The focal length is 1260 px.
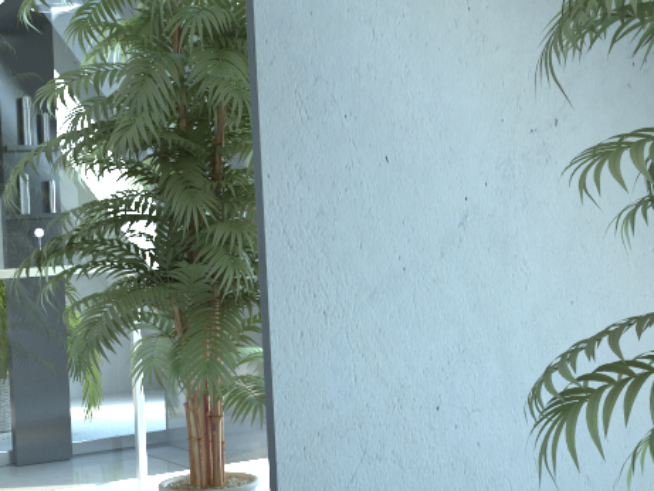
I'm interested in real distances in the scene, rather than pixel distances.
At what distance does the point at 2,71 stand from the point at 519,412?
4.26ft

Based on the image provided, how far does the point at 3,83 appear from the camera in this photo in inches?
84.4

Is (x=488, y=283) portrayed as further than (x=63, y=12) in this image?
Yes

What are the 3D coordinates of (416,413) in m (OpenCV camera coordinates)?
(0.18, 0.34, 2.57)

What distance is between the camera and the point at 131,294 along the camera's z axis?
7.42 ft

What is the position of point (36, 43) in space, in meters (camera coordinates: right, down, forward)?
(-0.51, -0.35, 2.18)

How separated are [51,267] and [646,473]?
4.85 feet

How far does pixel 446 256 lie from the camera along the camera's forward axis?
8.57ft

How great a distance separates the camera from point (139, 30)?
2279mm

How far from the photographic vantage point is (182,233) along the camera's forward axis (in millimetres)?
2317

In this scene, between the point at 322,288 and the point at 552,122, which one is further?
the point at 552,122

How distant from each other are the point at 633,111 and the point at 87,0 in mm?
1322

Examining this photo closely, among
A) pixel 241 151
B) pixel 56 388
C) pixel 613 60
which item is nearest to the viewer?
pixel 56 388

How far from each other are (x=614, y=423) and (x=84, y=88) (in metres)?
1.42

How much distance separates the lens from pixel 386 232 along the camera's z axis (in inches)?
99.8

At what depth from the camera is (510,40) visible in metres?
2.71

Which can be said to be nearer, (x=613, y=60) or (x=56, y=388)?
(x=56, y=388)

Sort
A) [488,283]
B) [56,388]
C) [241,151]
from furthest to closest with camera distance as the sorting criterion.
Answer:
1. [488,283]
2. [241,151]
3. [56,388]

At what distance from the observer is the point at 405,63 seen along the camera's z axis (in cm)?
257

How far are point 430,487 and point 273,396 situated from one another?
419 millimetres

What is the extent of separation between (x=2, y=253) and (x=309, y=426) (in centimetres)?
69

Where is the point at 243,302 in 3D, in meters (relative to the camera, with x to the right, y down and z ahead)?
(-0.16, 0.11, 2.38)

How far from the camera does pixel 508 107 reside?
2708 mm
